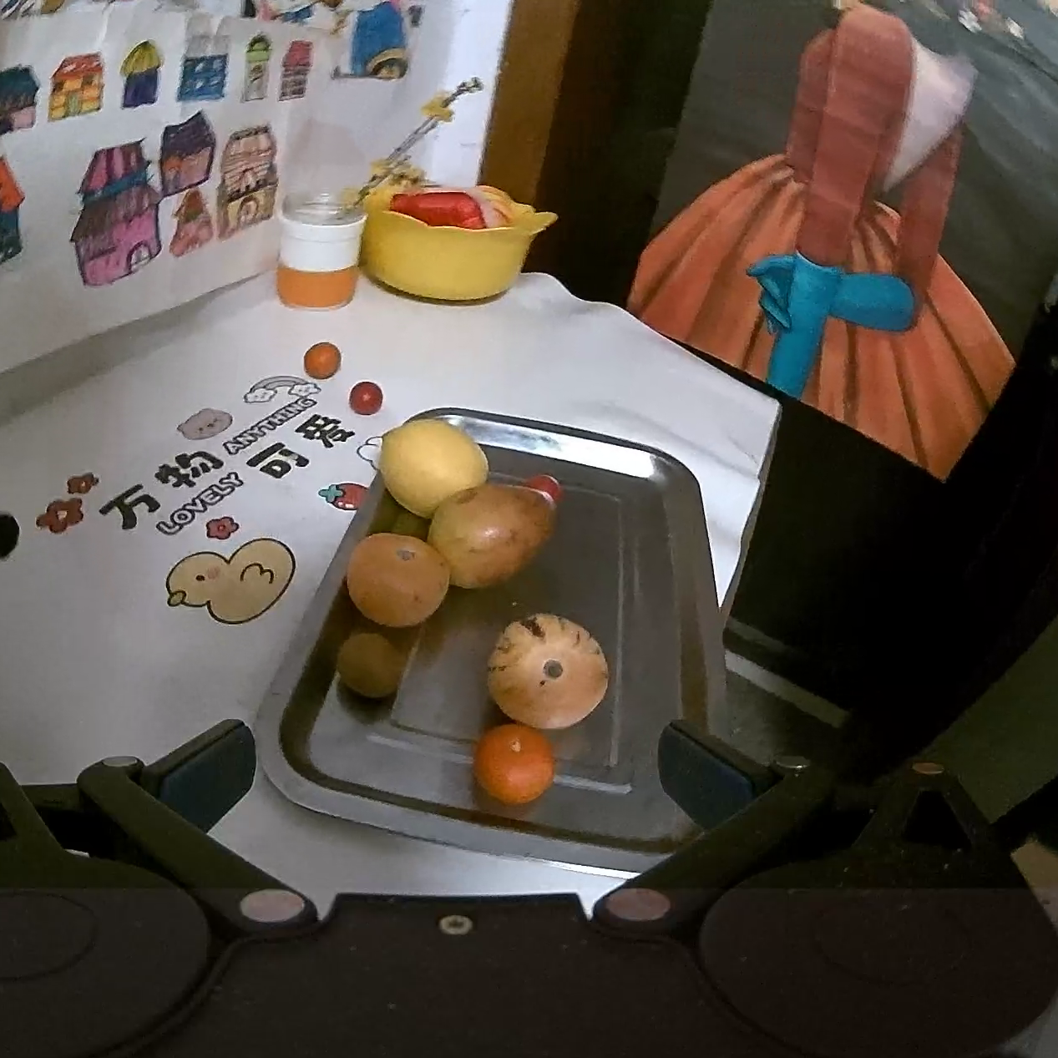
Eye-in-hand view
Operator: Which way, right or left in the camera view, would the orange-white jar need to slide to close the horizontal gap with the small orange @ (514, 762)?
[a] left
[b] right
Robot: [b]
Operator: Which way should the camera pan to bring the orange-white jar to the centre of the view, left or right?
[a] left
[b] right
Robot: [a]
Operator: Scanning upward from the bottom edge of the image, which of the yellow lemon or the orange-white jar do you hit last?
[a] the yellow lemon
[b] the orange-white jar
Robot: [b]
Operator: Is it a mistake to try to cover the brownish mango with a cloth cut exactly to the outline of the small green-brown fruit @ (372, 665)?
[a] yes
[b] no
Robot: [a]
